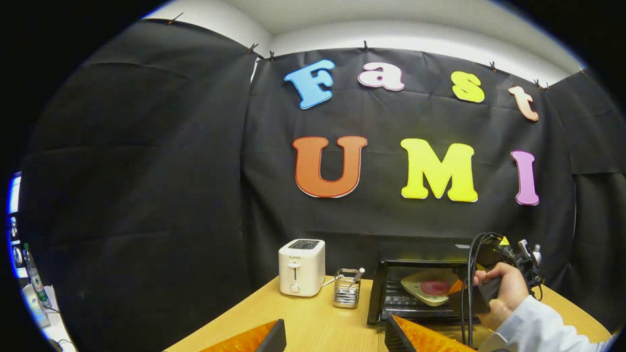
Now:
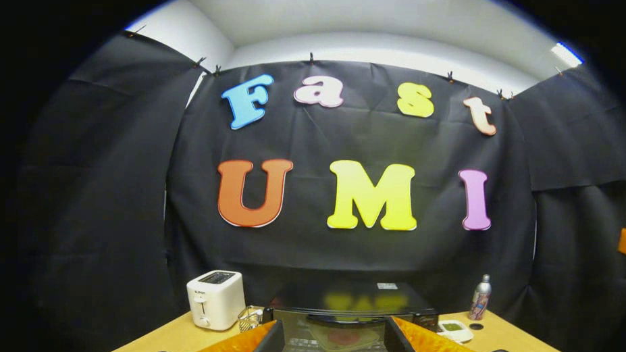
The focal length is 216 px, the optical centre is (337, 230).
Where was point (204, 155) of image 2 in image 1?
[277, 132]
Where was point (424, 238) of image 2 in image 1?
[484, 210]
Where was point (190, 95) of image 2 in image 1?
[250, 78]
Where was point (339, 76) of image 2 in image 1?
[396, 63]
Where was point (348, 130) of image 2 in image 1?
[413, 112]
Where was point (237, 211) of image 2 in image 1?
[316, 183]
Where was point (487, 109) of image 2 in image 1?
[529, 97]
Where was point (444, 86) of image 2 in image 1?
[489, 75]
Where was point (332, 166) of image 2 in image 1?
[402, 143]
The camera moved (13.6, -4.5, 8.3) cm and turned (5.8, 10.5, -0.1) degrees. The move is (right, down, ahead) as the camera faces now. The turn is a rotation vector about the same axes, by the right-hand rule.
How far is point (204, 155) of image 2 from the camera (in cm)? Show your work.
Same point in image 1: (277, 132)
Lens distortion: too large to triangulate
Depth by eye ~ 71.6 cm
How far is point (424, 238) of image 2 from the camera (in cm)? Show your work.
Same point in image 1: (484, 210)
Lens distortion: too large to triangulate
Depth by eye ~ 75.6 cm
